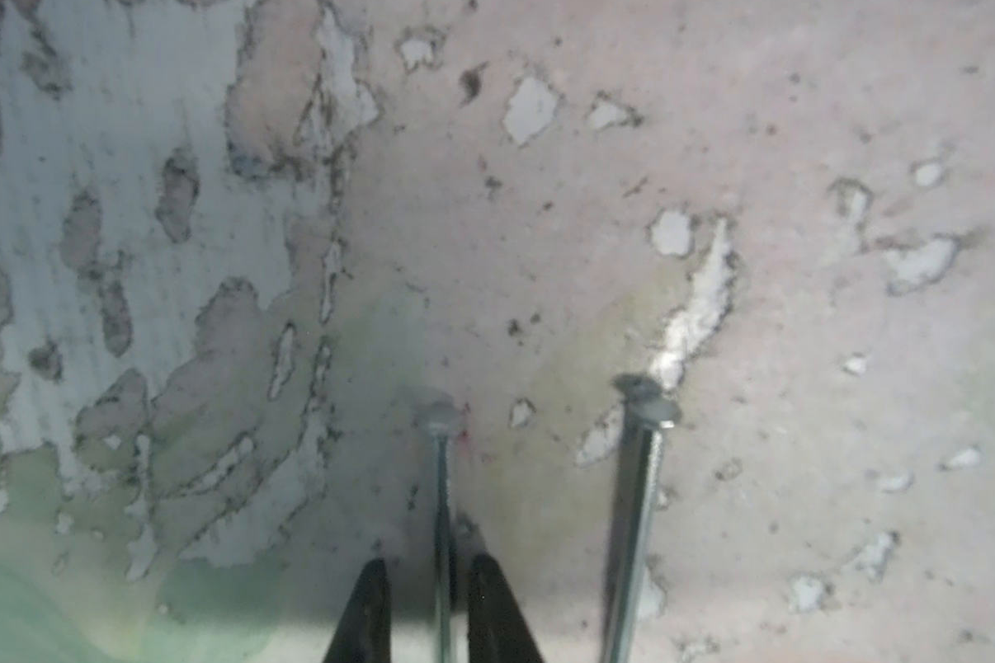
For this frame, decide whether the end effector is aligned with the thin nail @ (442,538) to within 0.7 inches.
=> yes
